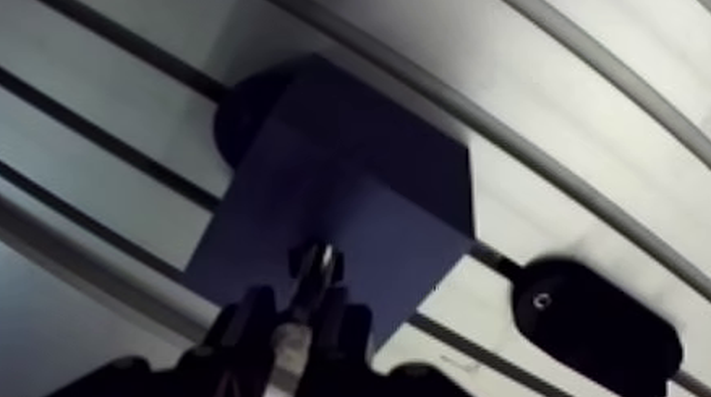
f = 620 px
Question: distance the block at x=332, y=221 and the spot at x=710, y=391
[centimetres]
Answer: About 26.3 cm

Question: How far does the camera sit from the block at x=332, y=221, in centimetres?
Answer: About 19.4 cm

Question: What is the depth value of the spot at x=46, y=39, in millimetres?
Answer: About 249 mm

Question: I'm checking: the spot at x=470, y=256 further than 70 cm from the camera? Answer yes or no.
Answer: No

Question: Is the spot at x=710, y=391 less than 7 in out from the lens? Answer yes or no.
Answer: No

